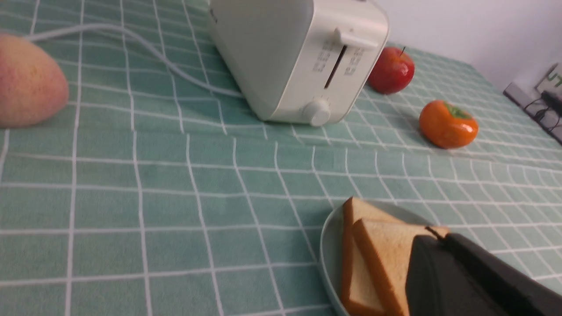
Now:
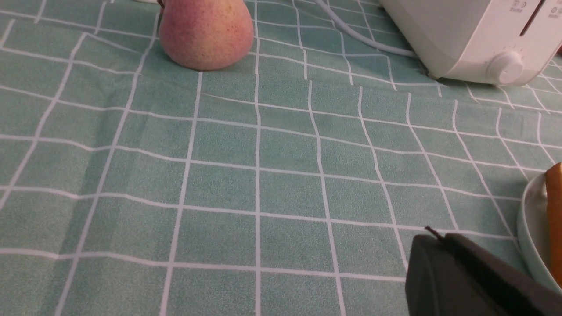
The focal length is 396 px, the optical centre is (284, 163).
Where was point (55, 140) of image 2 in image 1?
out of view
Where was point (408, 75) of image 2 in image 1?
[237, 118]
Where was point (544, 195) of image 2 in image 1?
[342, 222]
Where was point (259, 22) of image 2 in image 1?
[84, 66]
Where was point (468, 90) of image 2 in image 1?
[291, 128]
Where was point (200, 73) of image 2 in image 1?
[7, 132]
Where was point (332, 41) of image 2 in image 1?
[163, 85]
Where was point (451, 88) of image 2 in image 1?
[275, 128]
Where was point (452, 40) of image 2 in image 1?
[269, 90]
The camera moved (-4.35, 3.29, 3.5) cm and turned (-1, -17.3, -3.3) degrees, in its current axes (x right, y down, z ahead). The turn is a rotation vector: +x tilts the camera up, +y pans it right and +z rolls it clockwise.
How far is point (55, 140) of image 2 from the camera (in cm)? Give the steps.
Same point in image 1: out of view, so can't triangulate
Depth by eye ≈ 24.5 cm
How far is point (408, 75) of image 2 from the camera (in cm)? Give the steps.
Same point in image 1: (237, 118)
Lens distortion: small
Corrected for the turn = (237, 118) rotated by (1, 17.3, 3.3) degrees = (361, 111)
Disparity in x = 361 − 408 = -47 px
Pixels from centre = 361 − 284 = 77 px
Depth = (focal length × move right − pixels from centre × move ahead) ÷ disparity = (396 × (-4.35) − 77 × 3.5) ÷ (-47) = (-1722.6 − 269.5) ÷ (-47) = -1992.1 ÷ (-47) = 42.4 cm
